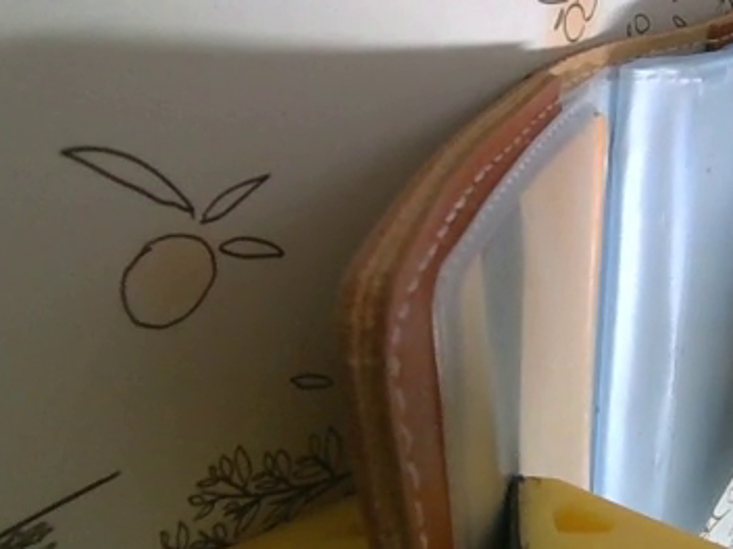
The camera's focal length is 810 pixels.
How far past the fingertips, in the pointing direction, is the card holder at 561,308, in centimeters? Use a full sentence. In the gripper's forward direction, the gap from the tips to the card holder at 561,308 measures 1.9 cm.
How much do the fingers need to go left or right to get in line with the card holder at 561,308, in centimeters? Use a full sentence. The off-center distance of the card holder at 561,308 from the gripper centerline is 1.2 cm to the right.
